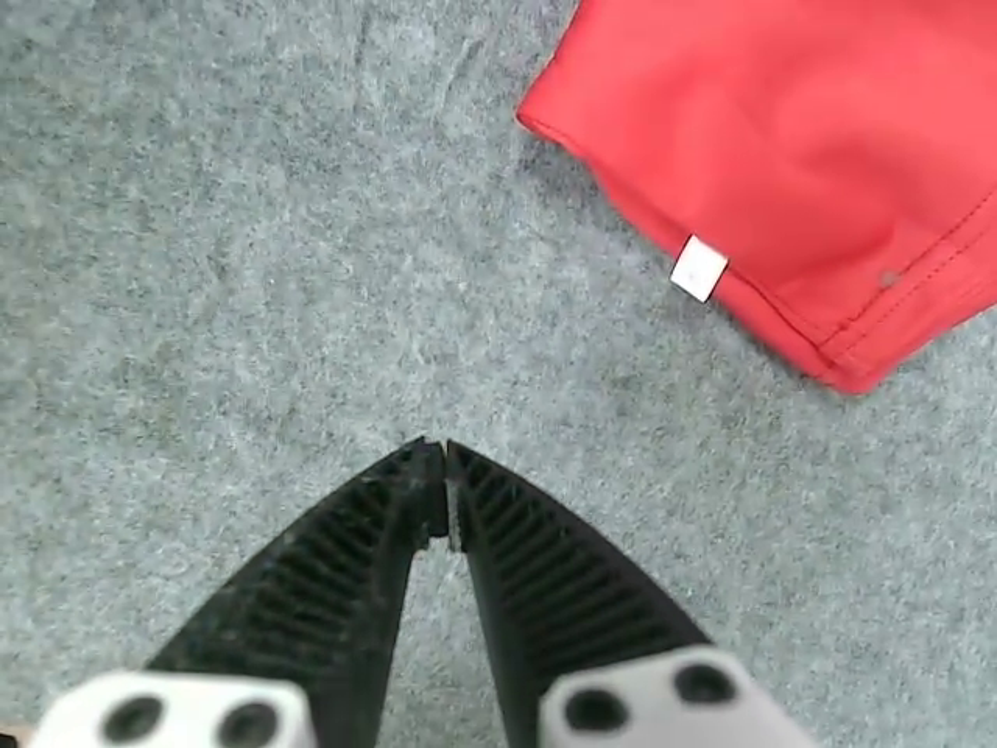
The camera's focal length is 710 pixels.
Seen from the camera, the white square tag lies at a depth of 22 cm.
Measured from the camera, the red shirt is 20 cm away.
